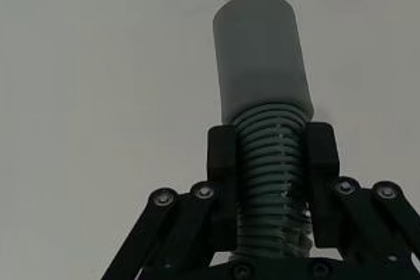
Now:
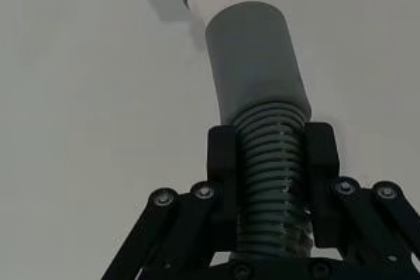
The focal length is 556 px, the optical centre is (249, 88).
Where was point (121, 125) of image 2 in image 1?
[112, 69]
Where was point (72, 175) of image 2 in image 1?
[63, 114]
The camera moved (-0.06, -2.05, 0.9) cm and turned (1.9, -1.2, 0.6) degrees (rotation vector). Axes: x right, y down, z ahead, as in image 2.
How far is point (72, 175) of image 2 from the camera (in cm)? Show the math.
In image 1: (63, 114)
Lens distortion: small
Corrected for the turn = (63, 114) rotated by (-1.9, 1.2, -0.6) degrees = (76, 134)
Shift in y = 134 - 175 = -41 px
Pixels from centre = 134 - 88 = 46 px
Depth = (focal length × move down - pixels from centre × move ahead) / shift = (556 × (-2.05) - 46 × 0.9) / (-41) = (-1139.8 - 41.4) / (-41) = -1181.2 / (-41) = 28.8 cm
